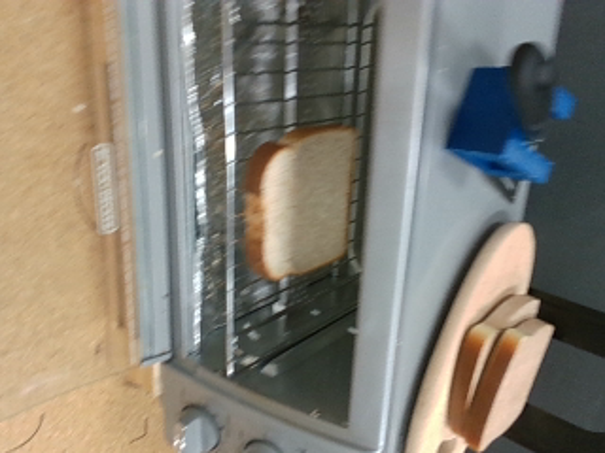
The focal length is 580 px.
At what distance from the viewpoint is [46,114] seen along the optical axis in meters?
0.394

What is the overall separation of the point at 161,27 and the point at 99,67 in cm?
7.3

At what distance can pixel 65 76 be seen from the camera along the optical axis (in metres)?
0.397

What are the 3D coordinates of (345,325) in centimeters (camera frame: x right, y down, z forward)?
(2.9, 8.7, 49.6)

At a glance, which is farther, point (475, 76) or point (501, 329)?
point (501, 329)

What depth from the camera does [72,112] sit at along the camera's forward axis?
16.09 inches

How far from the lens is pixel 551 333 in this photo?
43.1 cm

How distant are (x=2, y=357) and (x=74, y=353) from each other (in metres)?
0.058

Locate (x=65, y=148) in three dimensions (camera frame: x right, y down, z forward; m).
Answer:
(-0.174, -0.054, 0.411)

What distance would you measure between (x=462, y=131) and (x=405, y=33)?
6.4 centimetres

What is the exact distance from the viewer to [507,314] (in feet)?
1.290

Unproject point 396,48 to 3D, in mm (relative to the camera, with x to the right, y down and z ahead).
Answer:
(42, -88, 291)

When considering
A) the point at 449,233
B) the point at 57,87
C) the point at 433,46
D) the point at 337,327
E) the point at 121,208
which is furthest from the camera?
the point at 337,327

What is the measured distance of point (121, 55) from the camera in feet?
1.159

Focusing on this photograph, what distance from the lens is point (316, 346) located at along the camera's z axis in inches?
18.29

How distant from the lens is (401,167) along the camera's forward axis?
30.8 centimetres

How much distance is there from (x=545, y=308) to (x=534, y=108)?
0.845 ft

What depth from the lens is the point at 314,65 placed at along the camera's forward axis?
1.570 ft

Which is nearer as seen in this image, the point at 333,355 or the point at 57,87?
the point at 57,87

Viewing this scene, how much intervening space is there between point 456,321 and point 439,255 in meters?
0.046

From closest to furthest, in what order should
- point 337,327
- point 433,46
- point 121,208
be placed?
1. point 433,46
2. point 121,208
3. point 337,327

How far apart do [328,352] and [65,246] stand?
0.216 metres

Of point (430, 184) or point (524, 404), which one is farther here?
point (524, 404)
